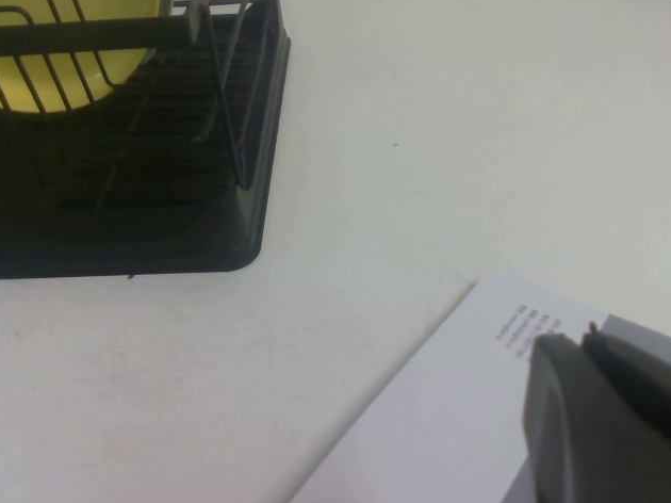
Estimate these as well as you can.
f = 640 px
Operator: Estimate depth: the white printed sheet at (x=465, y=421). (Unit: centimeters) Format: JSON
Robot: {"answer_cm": 25.0}
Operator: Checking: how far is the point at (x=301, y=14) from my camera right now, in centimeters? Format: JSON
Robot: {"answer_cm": 55.9}
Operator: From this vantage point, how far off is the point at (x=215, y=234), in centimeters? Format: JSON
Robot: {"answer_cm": 32.7}
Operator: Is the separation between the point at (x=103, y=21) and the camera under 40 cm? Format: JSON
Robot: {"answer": true}
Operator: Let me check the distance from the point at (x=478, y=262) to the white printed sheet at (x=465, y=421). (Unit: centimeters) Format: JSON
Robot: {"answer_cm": 10.3}
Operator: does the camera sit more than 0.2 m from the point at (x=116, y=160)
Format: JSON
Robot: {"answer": true}
